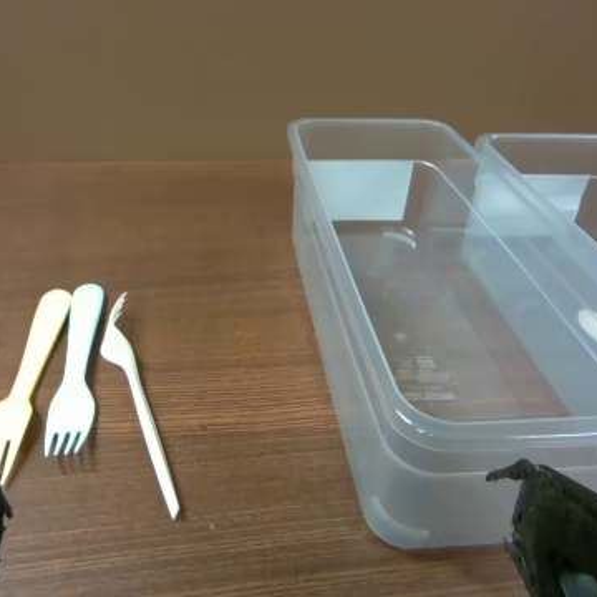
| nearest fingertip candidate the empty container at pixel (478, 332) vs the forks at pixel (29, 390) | the forks |
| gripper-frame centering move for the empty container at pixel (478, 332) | right: 15.3 cm, down: 11.5 cm |
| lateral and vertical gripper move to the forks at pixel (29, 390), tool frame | left: 13.7 cm, down: 11.5 cm |
